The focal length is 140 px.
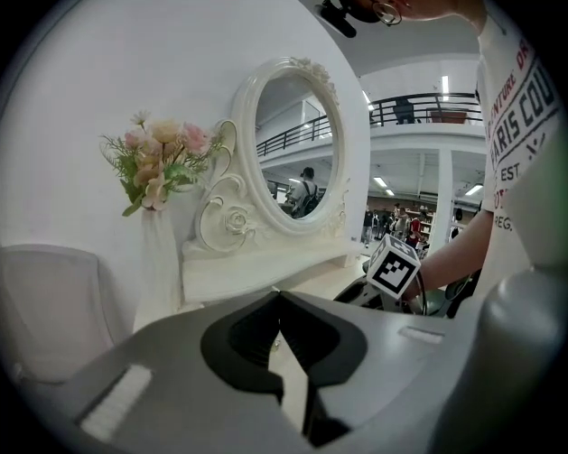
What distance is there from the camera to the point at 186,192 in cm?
26.3

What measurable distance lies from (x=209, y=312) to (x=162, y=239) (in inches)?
7.95

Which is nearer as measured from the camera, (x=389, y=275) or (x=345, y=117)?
(x=389, y=275)

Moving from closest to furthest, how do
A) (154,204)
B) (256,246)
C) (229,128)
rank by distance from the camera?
1. (154,204)
2. (229,128)
3. (256,246)

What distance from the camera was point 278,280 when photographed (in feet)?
0.899

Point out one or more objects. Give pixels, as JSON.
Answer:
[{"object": "oval mirror", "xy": [296, 151]}]

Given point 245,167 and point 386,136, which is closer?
point 245,167

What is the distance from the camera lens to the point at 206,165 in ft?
0.714

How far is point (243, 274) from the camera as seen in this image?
0.262 meters

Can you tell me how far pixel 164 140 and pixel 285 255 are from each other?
0.372 metres

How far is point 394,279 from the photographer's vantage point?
0.556 ft

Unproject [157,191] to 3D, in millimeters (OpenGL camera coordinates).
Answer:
(-159, 45, -131)

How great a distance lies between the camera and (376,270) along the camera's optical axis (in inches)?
7.30

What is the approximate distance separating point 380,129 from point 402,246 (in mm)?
3502

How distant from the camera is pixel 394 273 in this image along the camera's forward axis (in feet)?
0.559

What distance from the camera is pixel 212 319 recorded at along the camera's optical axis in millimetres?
60

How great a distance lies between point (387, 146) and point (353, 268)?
3143 millimetres

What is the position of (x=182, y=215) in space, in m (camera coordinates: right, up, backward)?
(-0.229, 0.027, -0.266)
